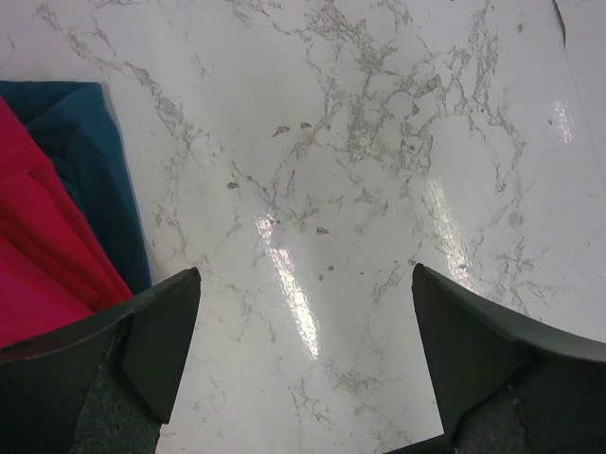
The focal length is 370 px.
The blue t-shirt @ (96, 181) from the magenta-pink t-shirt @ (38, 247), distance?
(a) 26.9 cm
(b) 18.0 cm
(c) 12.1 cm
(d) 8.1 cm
d

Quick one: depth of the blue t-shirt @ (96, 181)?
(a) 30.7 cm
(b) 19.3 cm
a

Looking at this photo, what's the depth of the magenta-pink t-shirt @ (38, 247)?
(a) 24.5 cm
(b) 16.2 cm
a

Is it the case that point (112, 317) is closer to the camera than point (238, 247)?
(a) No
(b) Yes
b

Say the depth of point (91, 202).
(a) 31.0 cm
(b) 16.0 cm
a

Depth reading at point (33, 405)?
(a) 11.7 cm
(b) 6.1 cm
b

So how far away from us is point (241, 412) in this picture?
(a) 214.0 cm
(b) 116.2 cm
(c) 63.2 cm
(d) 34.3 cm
d

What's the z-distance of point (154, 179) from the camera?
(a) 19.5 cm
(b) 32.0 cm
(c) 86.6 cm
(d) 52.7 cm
b

